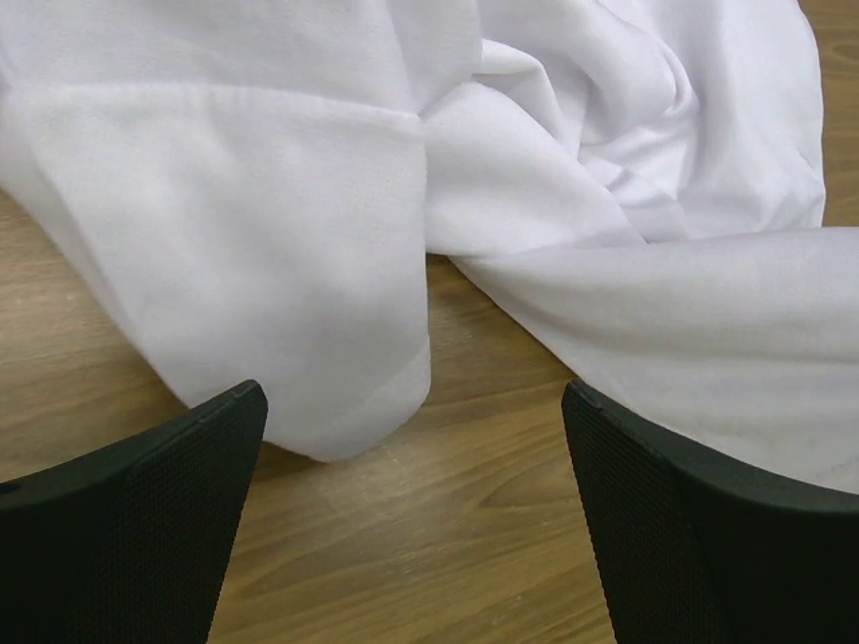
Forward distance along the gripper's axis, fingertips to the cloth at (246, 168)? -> approx. 0.040 m
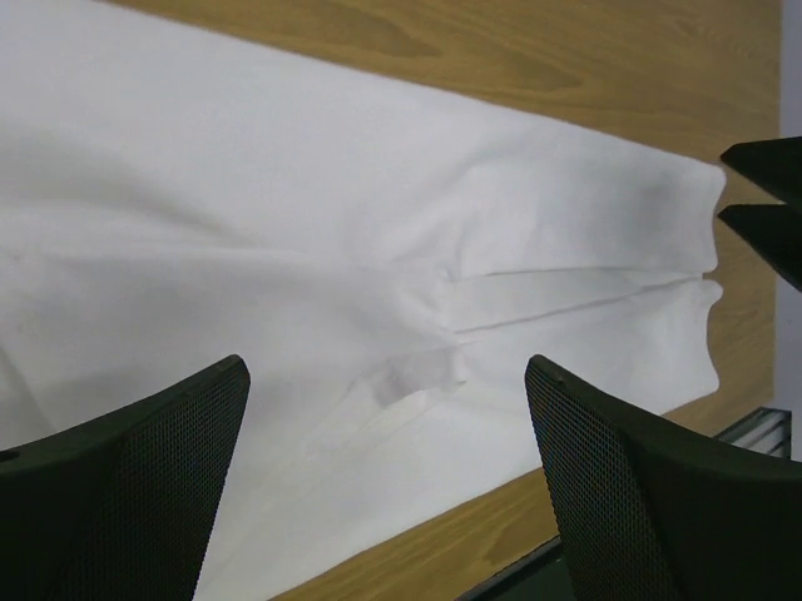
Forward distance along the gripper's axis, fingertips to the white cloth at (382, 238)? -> approx. 0.098 m
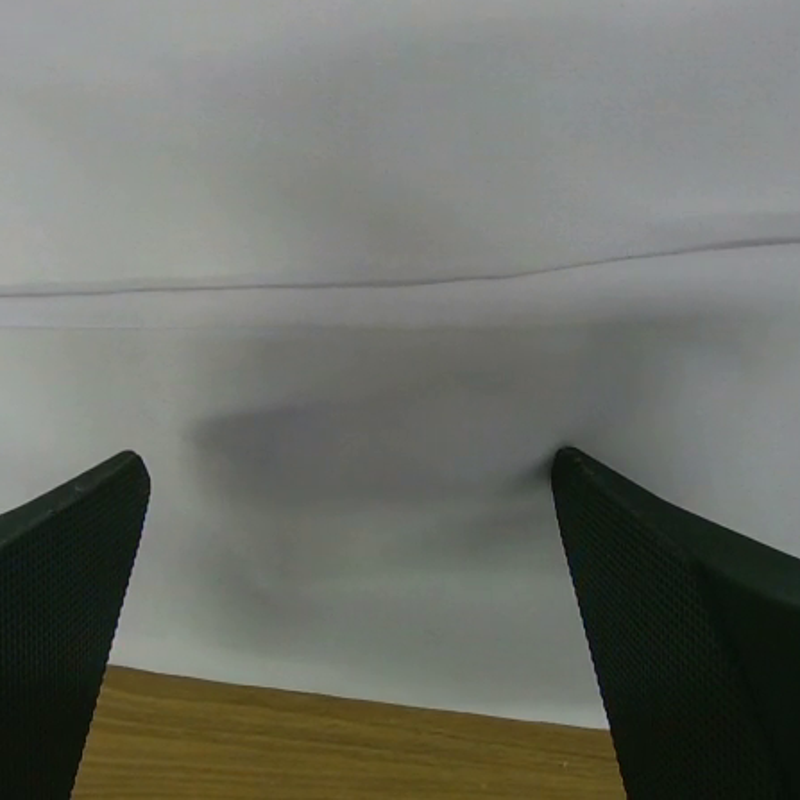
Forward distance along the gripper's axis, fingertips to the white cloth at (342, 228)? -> approx. 0.036 m
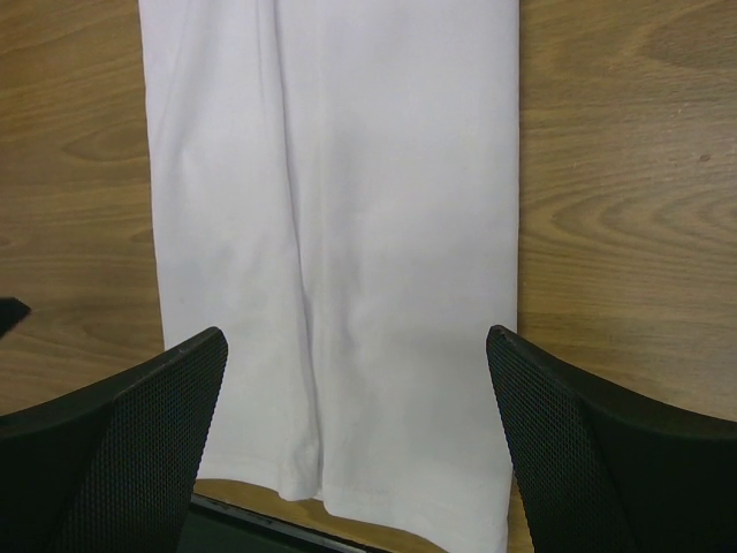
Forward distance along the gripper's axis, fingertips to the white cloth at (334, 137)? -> approx. 0.132 m
